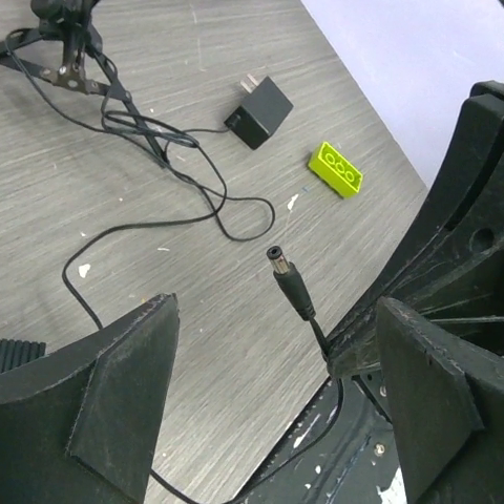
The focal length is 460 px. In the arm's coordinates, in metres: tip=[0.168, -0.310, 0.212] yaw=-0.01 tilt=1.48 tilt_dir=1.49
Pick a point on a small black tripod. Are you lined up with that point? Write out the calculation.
Small black tripod: pixel (81, 46)
Going straight down, the gripper lands at: (86, 420)
Gap right in the picture ≈ -0.080 m
Gap up in the picture ≈ 0.223 m
Picture right, in the arm's axes = (cos(yaw), sin(yaw)) = (cos(-0.01), sin(-0.01)) = (1.000, -0.010)
Picture up, in the arm's axes = (-sin(yaw), cos(yaw)) = (0.010, 1.000)
Move = gap right * picture right + gap up * picture up = -0.080 * (1.000, -0.010) + 0.223 * (0.010, 1.000) = (-0.078, 0.224) m
New position = tip + move = (0.168, -0.310) + (-0.078, 0.224) = (0.090, -0.086) m
Length of the move = sqrt((-0.078)^2 + 0.224^2) = 0.237 m
Lined up (within 0.02 m)? 0.237 >= 0.02, so no
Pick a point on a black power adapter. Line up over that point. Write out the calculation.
Black power adapter: pixel (259, 114)
Going straight down, the gripper lands at: (86, 420)
Gap right in the picture ≈ 0.087 m
Gap up in the picture ≈ 0.301 m
Picture right, in the arm's axes = (cos(yaw), sin(yaw)) = (cos(-0.01), sin(-0.01)) = (1.000, -0.010)
Picture up, in the arm's axes = (-sin(yaw), cos(yaw)) = (0.010, 1.000)
Move = gap right * picture right + gap up * picture up = 0.087 * (1.000, -0.010) + 0.301 * (0.010, 1.000) = (0.090, 0.300) m
New position = tip + move = (0.168, -0.310) + (0.090, 0.300) = (0.258, -0.010) m
Length of the move = sqrt(0.090^2 + 0.300^2) = 0.313 m
Lined up to begin with (within 0.02 m)? 0.313 >= 0.02, so no
